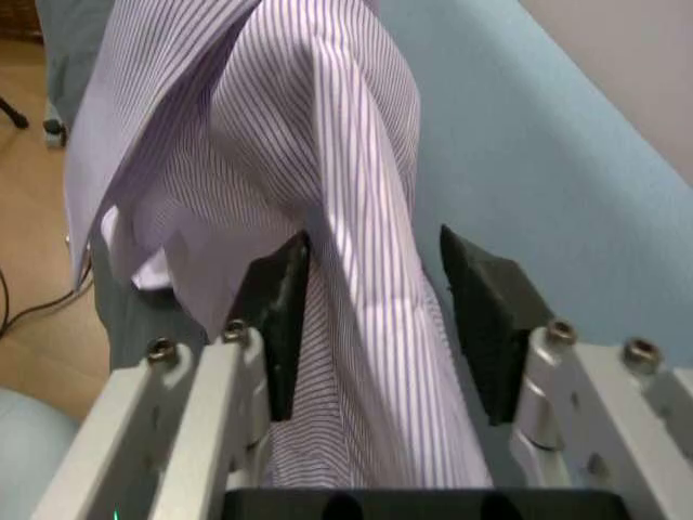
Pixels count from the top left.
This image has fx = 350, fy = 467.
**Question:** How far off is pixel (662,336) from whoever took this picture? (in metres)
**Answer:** The camera is 0.469 metres from pixel (662,336).

